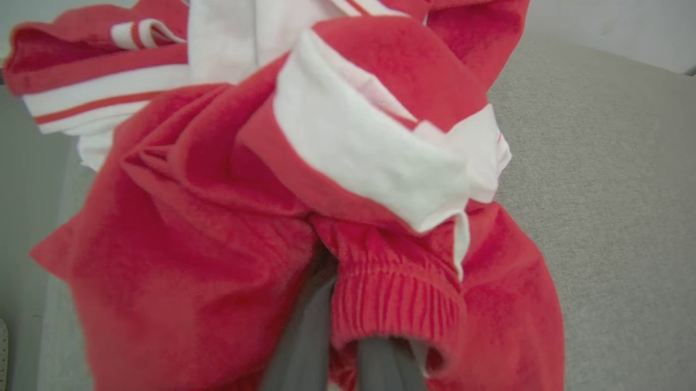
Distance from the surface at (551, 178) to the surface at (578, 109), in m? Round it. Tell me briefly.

The estimated distance from the surface at (551, 178) to the surface at (578, 109) is 0.09 m.

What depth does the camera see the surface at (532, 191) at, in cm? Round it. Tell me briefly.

The surface at (532, 191) sits 15 cm from the camera.

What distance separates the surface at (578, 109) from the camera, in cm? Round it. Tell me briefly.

Measured from the camera, the surface at (578, 109) is 19 cm away.

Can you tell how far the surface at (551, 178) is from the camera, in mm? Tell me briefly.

Measured from the camera, the surface at (551, 178) is 159 mm away.

